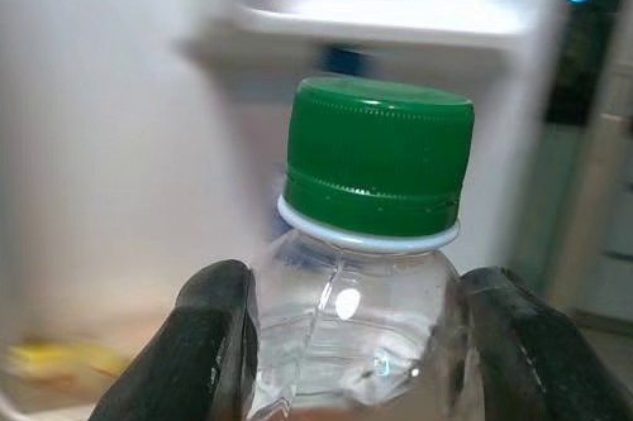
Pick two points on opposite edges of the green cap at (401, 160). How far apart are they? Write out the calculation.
Real size ≈ 2.7 cm
Edges: (289, 145), (465, 170)
Apparent size = sqrt((465 - 289)^2 + (170 - 145)^2) = 178 px
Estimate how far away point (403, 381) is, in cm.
8.9
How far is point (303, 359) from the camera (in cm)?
8.7
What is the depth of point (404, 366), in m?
0.088
